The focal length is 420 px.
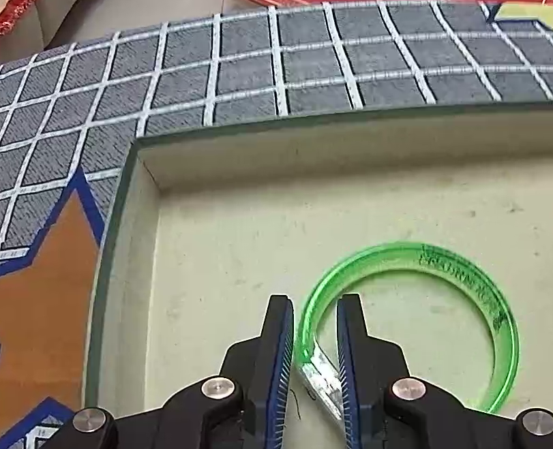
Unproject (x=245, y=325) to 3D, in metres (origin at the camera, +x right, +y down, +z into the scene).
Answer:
(-0.012, 0.037, 0.153)

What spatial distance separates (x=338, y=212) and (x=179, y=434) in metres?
0.122

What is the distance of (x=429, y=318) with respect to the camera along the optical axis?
14.2cm

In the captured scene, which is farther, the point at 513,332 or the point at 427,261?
the point at 427,261

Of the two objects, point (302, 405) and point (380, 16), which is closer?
point (302, 405)

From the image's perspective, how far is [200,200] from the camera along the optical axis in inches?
7.27

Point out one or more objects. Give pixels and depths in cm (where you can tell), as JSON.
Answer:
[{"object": "clear tag", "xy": [321, 385]}, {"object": "recessed tray", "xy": [380, 142], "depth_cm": 16.6}]

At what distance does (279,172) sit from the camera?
0.177m

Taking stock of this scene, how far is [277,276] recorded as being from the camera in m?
0.161

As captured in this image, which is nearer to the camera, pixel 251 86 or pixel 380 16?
pixel 251 86

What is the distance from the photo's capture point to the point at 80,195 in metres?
0.201

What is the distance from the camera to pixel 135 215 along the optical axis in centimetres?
16.1

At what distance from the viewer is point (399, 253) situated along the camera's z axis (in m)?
0.151

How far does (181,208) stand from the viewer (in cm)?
18.4

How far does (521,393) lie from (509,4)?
28.7cm

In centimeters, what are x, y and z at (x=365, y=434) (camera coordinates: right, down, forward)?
(1.5, 3.8, 6.8)

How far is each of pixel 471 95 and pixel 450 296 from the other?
0.122 meters
